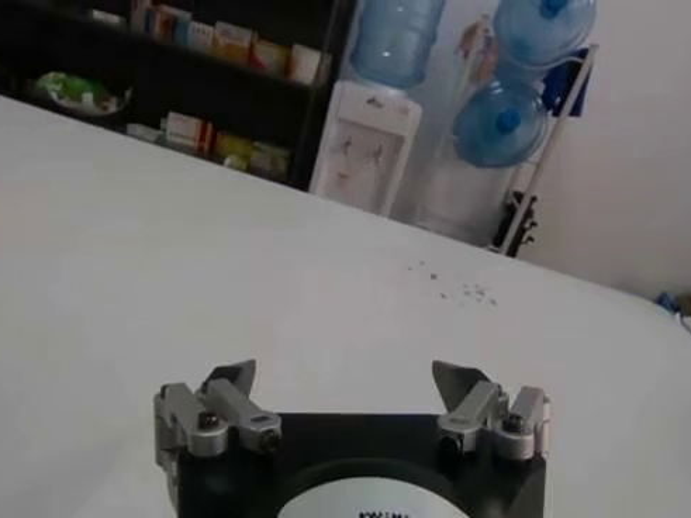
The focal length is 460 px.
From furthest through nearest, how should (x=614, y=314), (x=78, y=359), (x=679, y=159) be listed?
(x=679, y=159) > (x=614, y=314) > (x=78, y=359)

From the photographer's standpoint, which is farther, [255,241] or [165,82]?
[165,82]

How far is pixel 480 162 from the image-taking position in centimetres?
154.1

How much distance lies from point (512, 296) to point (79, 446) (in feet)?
1.521

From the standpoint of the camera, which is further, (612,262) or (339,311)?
(612,262)

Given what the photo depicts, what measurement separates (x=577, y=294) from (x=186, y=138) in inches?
65.75

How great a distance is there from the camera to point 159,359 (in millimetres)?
295

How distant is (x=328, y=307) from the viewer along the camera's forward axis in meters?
0.411

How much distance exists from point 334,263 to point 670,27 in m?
1.790

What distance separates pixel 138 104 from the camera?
6.375 feet

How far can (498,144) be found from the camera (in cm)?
143.7

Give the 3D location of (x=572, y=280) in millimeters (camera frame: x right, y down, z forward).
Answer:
(311, 30, 647)

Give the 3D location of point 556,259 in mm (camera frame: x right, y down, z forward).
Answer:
(899, 3, 2008)

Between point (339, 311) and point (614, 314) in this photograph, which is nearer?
point (339, 311)

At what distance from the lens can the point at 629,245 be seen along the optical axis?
1.943 m

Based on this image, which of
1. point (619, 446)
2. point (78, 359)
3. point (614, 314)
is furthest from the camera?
point (614, 314)

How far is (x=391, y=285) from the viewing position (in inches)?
19.12

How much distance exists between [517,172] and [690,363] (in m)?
1.455

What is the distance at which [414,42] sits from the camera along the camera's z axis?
147.6 centimetres

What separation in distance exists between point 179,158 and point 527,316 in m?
0.509

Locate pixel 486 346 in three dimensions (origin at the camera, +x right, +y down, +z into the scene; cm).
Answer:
(12.8, 8.0, 42.6)

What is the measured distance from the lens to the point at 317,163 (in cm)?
159.5

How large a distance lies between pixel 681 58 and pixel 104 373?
206.9cm
